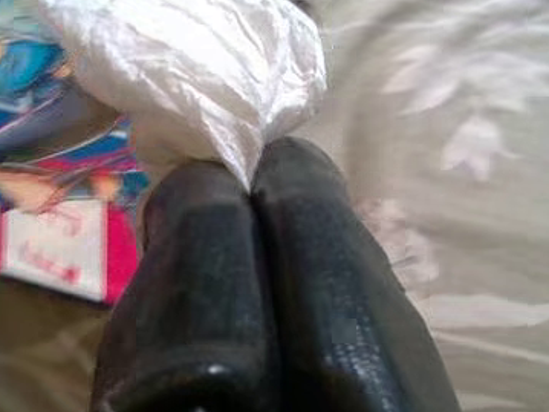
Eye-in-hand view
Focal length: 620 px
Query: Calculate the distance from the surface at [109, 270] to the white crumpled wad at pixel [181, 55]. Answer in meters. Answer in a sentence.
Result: The actual distance between the surface at [109, 270] and the white crumpled wad at pixel [181, 55] is close to 0.172 meters.
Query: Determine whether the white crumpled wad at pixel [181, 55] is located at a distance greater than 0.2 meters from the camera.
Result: no
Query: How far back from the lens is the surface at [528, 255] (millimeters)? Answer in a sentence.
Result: The range from the camera to the surface at [528, 255] is 269 millimeters.
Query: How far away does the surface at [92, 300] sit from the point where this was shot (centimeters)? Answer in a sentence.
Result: The camera is separated from the surface at [92, 300] by 24.6 centimeters.
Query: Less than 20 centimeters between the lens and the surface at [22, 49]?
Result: no
